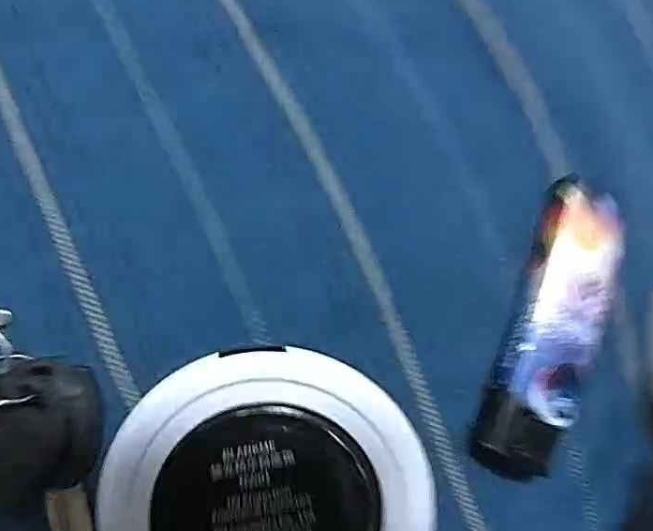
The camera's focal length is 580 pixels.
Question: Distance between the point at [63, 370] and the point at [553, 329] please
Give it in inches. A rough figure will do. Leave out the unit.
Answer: 5

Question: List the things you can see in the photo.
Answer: There is a round white object with a black center, a colorful printed cylindrical object with a black end, and a dark object at the left edge, all on blue striped fabric.

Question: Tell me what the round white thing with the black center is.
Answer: It looks like a round white container or disc with a glossy black center bearing pale printed text.

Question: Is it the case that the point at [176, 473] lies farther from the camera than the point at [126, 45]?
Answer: nope

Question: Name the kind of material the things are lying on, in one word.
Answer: Fabric

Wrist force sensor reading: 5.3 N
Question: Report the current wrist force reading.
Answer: The wrist force sensor reads 5.3 N.

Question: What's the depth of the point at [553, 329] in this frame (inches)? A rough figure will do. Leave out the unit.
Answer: 6

